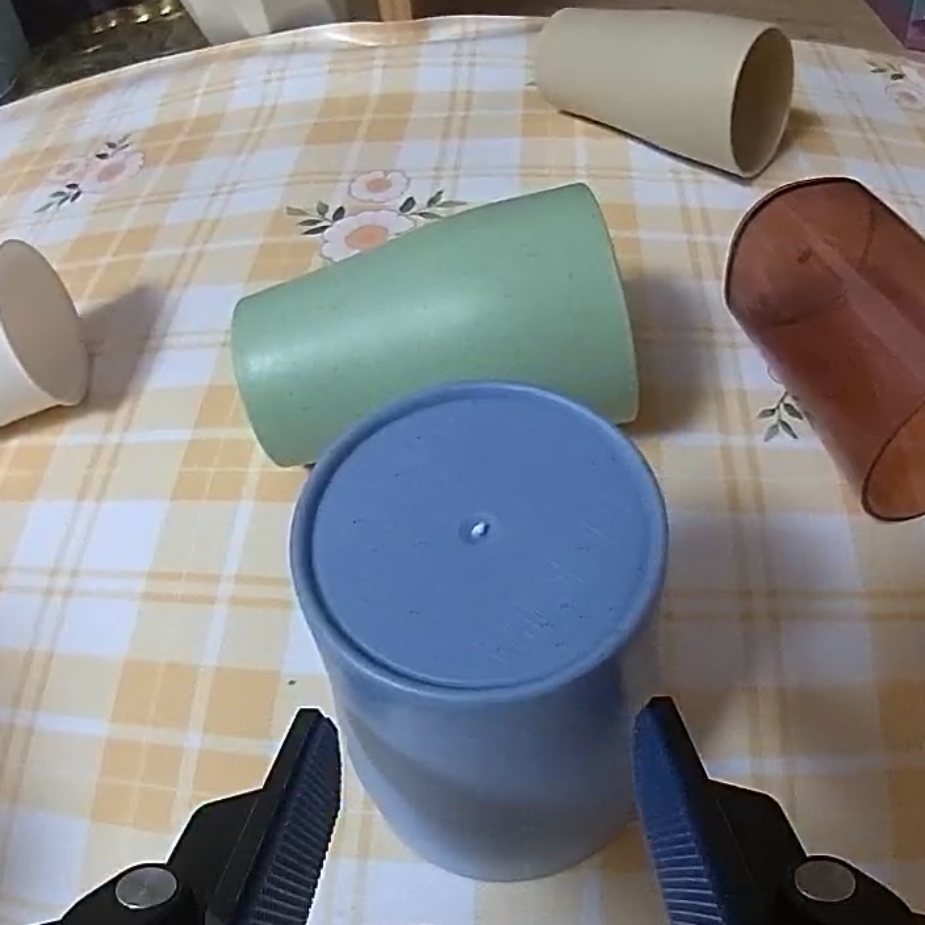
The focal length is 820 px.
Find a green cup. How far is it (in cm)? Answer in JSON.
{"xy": [436, 334], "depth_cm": 20.2}
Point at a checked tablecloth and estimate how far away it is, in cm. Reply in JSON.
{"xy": [99, 661], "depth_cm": 21.7}
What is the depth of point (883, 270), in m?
0.196
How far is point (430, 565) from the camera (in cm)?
10.9
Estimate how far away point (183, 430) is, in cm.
26.1
